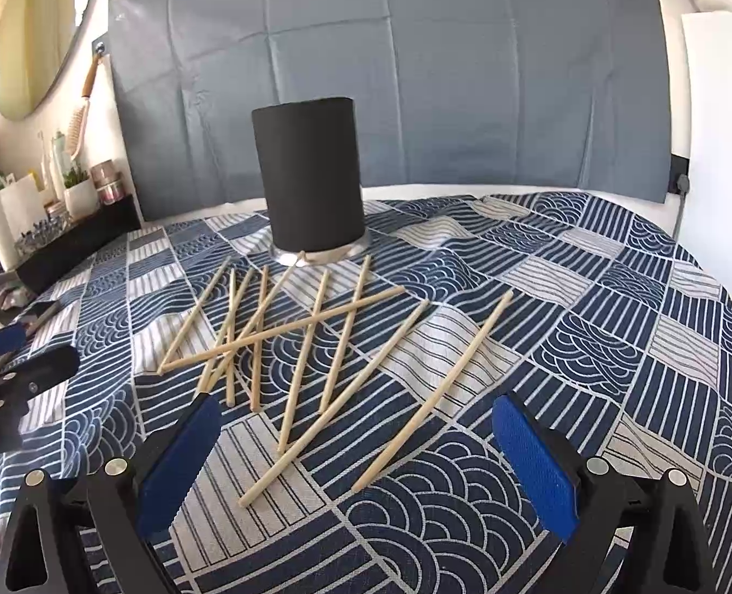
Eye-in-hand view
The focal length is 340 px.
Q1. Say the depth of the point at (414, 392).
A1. The camera is 7.2 in from the point at (414, 392).

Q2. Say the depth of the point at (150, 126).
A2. The camera is 20.6 in from the point at (150, 126).

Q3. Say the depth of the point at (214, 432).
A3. The camera is 3.9 in from the point at (214, 432).

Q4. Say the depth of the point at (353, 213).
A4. The camera is 13.6 in from the point at (353, 213).

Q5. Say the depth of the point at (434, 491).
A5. The camera is 5.1 in from the point at (434, 491).

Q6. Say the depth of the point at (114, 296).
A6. The camera is 12.8 in from the point at (114, 296).

